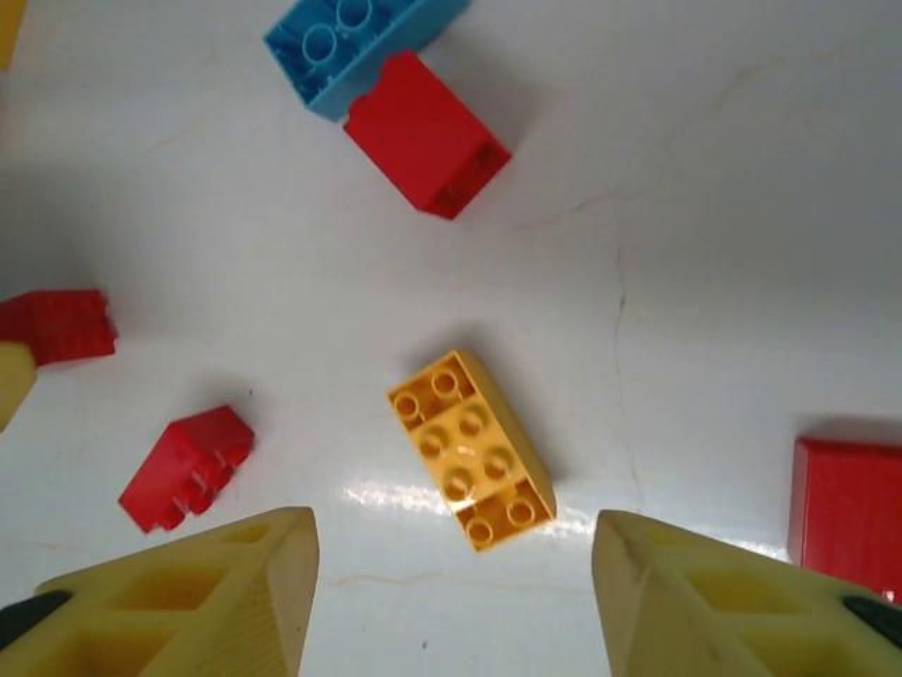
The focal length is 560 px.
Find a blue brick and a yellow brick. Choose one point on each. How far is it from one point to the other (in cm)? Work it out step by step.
Blue brick: pixel (330, 45), depth ≈ 18.7 cm
Yellow brick: pixel (484, 464), depth ≈ 17.9 cm
Offset across the image ≈ 15.0 cm
Depth offset = 18.7 - 17.9 = 0.8 cm
Distance = sqrt(offset across the image^2 + depth offset^2) = sqrt(15.0^2 + 0.8^2) = 15.0 cm
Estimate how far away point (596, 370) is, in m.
0.187
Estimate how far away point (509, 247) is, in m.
0.193
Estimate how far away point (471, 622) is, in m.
0.211
